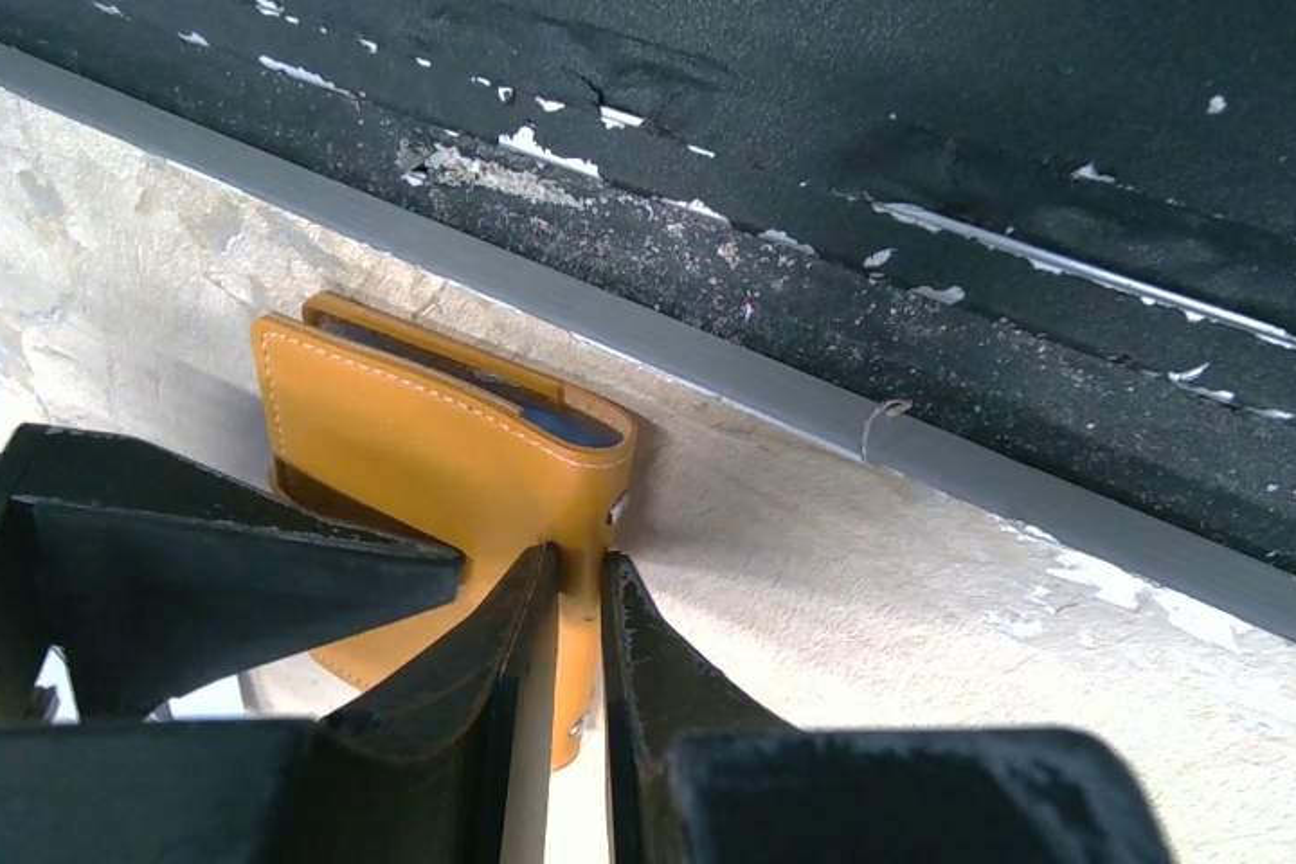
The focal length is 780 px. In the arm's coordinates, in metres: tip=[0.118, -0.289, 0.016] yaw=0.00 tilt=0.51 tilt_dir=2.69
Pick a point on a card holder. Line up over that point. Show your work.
Card holder: at (432, 436)
Where the gripper would land: (606, 531)
Offset right in the picture ≈ -0.030 m
Offset up in the picture ≈ 0.022 m
Picture right, in the arm's axes = (cos(yaw), sin(yaw)) = (cos(0.00), sin(0.00)) = (1.000, 0.000)
Picture up, in the arm's axes = (-sin(yaw), cos(yaw)) = (0.000, 1.000)
Move = offset right × picture right + offset up × picture up = -0.030 × (1.000, 0.000) + 0.022 × (0.000, 1.000) = (-0.030, 0.022) m
New position = tip + move = (0.118, -0.289) + (-0.030, 0.022) = (0.088, -0.267) m
Distance to move = √((-0.030)² + 0.022²) = 0.037 m
Lined up before the move (within 0.02 m)? 0.037 ≥ 0.02, so no
